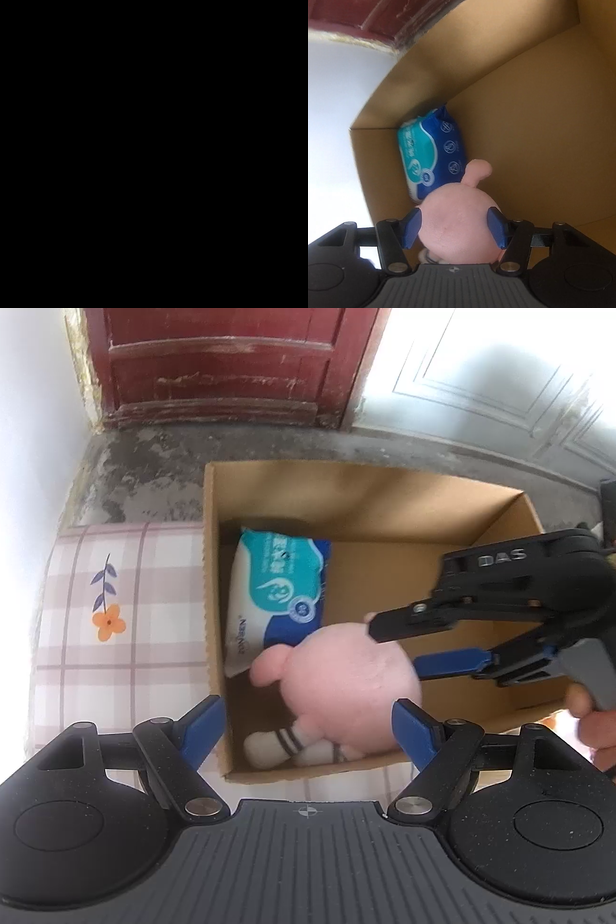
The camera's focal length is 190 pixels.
What distance separates the box at pixel (559, 119) from the camera?
Answer:
17.9 cm
What is the depth value of the wipes pack at pixel (430, 160)?
Answer:
21.8 cm
How far off is the surface at (320, 200) from whoever took this picture?
Answer:
53.3 cm
I'd like the distance from the camera to the surface at (346, 41).
Answer:
73.7 cm
